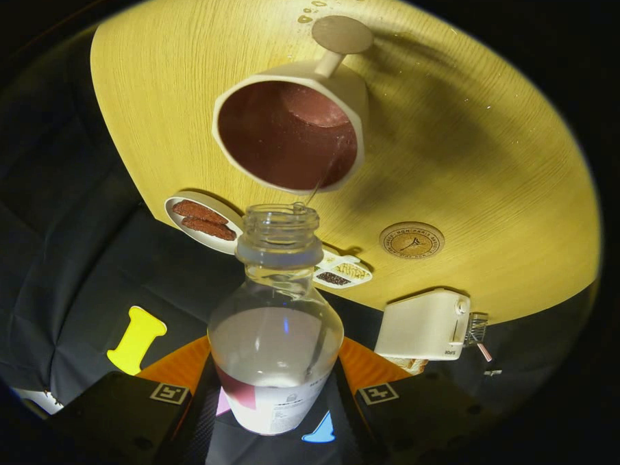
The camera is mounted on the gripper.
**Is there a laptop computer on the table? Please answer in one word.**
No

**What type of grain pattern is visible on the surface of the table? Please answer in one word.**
Woodgrain

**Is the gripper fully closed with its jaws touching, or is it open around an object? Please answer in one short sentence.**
The gripper is open around a clear bottle, which it is holding between its jaws.

**Need depth of the small snack tray at (342,272) from the camera. Roughly is fine.**
About 407mm

